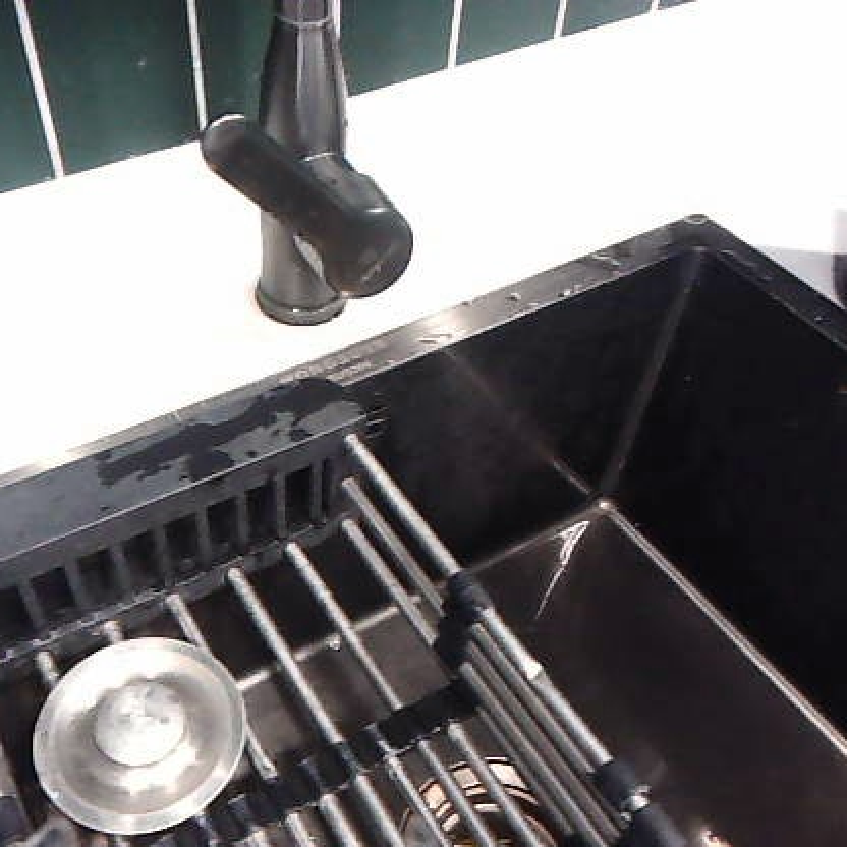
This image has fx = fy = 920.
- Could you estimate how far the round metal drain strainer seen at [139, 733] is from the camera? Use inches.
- Approximately 14.7 inches.
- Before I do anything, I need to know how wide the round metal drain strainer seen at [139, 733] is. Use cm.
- Approximately 8.6 centimetres.
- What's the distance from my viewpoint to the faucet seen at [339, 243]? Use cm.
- Approximately 36.8 centimetres.
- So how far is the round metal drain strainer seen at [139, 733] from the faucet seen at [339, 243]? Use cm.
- Approximately 21.3 centimetres.
